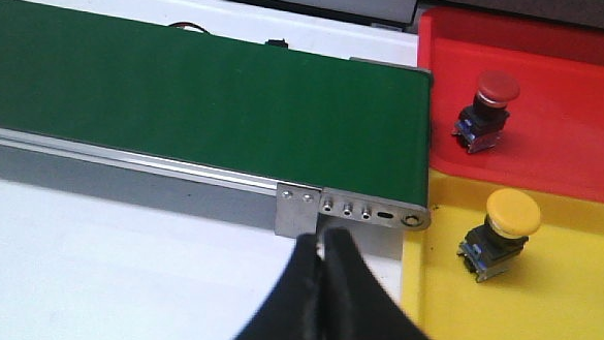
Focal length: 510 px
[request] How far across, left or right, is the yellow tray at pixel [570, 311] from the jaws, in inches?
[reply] right 7.4 in
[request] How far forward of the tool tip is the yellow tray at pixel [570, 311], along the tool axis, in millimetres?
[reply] roughly 222 mm
